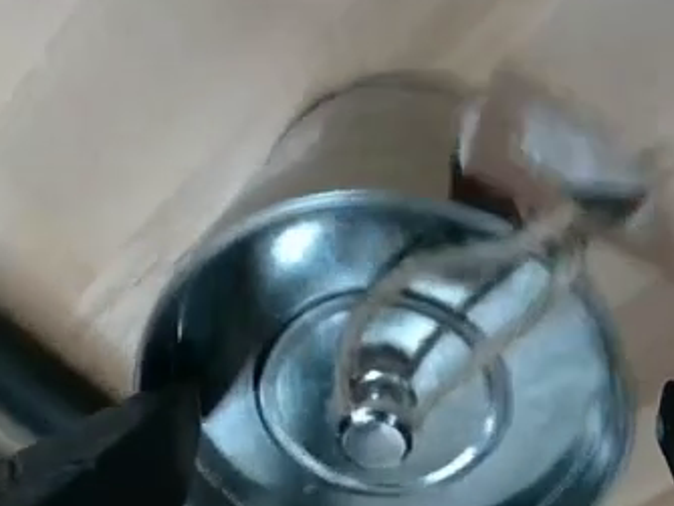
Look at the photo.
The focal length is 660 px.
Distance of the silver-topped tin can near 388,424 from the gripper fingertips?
1.4 cm
